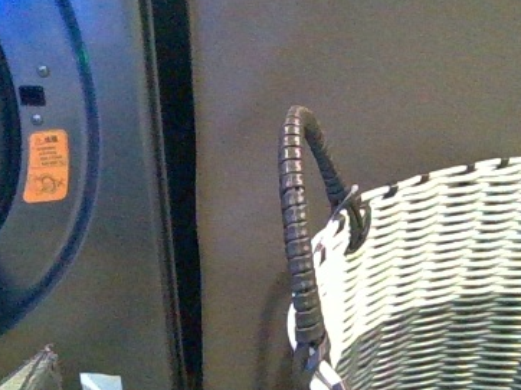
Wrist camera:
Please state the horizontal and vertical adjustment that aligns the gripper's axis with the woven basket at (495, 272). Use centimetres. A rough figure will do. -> 20 centimetres right, 19 centimetres down
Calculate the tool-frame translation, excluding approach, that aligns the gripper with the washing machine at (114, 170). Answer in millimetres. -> 105 millimetres left, 112 millimetres down
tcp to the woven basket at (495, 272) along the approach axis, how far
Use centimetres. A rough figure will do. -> about 31 centimetres
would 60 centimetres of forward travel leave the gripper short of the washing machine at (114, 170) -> nope
